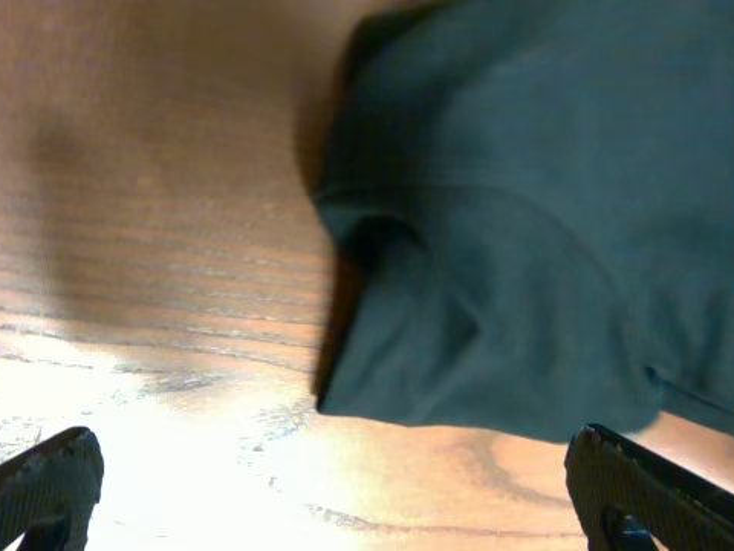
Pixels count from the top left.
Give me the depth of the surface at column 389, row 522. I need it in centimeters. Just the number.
22.7
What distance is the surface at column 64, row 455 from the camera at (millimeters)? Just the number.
80
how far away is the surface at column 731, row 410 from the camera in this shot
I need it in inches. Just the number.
11.2
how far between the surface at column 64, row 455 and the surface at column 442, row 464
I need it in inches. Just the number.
7.4
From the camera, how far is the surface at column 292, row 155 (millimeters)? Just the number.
196
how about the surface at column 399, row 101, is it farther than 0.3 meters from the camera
No.
